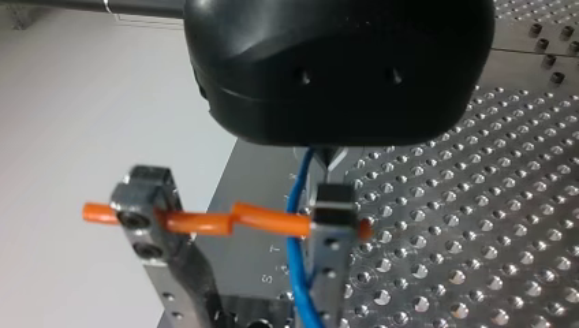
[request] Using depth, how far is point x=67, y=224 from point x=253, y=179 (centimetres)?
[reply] 102.6 cm
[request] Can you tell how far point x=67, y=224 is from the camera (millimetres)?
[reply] 1121 mm
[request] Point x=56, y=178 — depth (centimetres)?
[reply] 123.9 cm
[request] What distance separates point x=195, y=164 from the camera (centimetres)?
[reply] 128.9 cm
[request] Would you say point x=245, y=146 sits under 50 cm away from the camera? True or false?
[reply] true
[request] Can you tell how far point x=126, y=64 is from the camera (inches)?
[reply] 65.5 in
